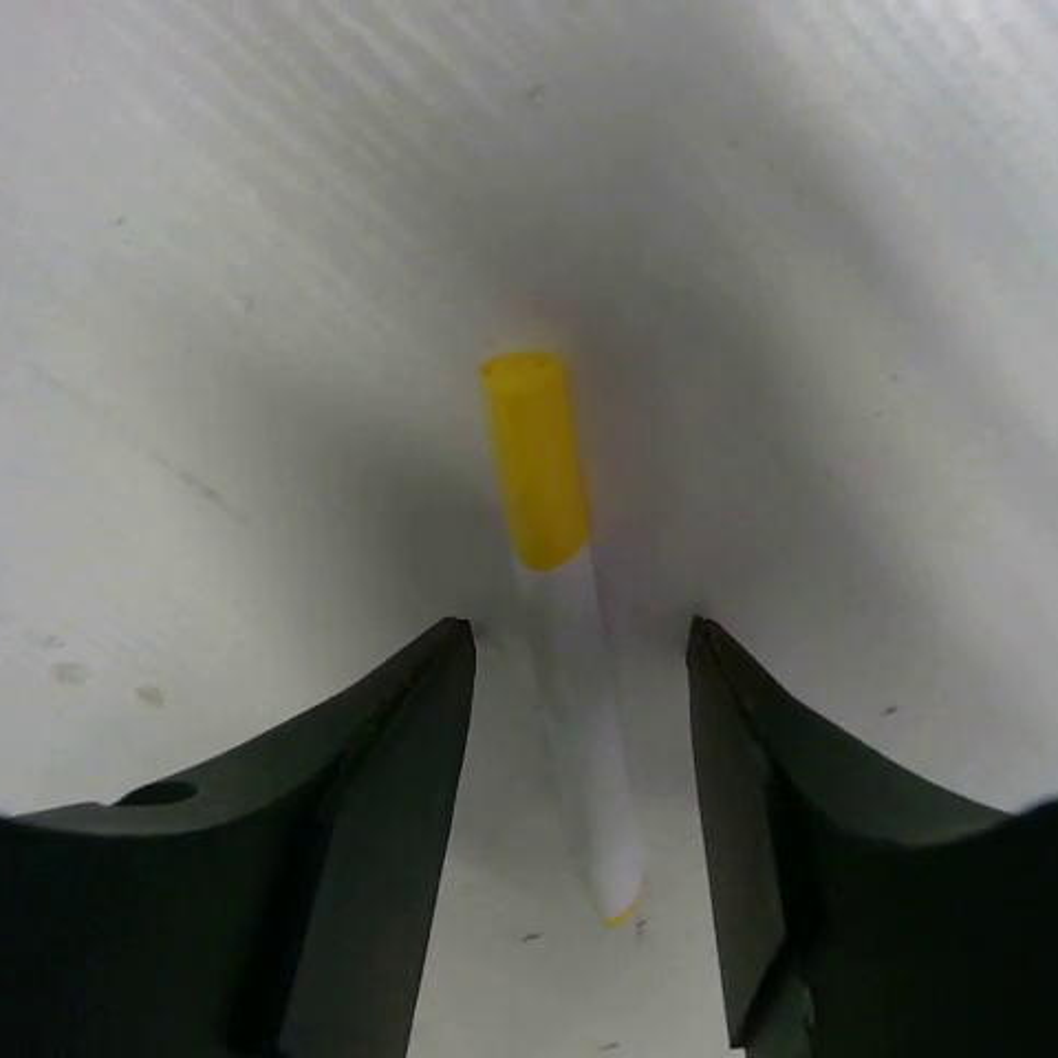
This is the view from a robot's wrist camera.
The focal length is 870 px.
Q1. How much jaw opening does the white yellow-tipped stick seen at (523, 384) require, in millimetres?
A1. about 12 millimetres

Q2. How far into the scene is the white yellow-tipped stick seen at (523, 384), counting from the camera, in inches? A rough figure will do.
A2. about 5 inches

